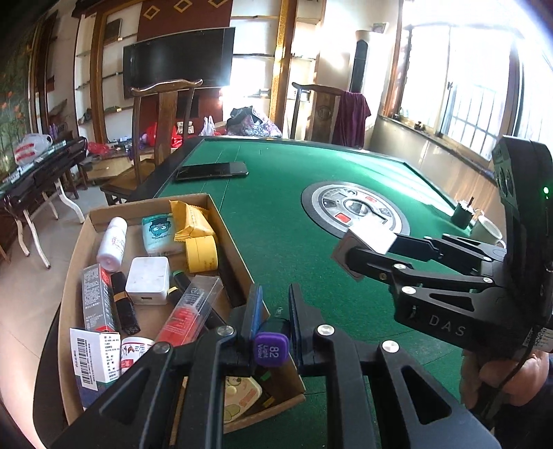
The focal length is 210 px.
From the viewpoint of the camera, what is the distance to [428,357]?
16.6cm

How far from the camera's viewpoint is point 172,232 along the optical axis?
0.249m

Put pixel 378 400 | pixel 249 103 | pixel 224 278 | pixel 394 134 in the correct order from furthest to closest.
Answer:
pixel 249 103, pixel 394 134, pixel 224 278, pixel 378 400

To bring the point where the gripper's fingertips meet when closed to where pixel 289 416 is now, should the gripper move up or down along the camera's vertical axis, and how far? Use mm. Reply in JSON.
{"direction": "down", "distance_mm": 118}

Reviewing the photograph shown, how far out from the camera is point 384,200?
0.438 m

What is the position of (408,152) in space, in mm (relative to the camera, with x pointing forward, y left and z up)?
(1479, -1149, 709)

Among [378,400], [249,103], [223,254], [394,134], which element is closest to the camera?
[378,400]

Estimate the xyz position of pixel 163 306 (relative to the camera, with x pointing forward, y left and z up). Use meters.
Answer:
(0.188, 0.114, -0.074)

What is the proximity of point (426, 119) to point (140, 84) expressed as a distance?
2777 millimetres

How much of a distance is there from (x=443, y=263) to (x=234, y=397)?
19.8 centimetres

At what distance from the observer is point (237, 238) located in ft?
0.970

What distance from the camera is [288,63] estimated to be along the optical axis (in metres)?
1.587

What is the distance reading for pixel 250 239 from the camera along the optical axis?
11.69 inches

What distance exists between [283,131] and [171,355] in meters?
2.282

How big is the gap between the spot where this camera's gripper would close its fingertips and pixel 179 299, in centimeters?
11.4

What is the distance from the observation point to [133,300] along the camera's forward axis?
17.6 centimetres

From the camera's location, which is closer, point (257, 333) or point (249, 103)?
point (257, 333)

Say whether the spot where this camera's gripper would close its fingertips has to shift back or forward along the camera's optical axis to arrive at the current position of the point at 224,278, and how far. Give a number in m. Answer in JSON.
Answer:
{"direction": "forward", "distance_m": 0.094}

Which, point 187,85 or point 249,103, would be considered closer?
point 187,85

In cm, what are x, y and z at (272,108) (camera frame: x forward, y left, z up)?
(192.0, 2.5, 128.9)

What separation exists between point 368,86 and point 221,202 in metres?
1.977

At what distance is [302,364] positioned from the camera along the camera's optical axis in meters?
0.063

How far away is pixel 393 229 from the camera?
353 mm

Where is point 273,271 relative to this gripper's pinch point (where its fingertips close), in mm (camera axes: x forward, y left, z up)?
(127, 2, -11)

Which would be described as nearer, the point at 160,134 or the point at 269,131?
the point at 160,134

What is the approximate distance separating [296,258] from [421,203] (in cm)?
42.3

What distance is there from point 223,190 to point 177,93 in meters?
0.732
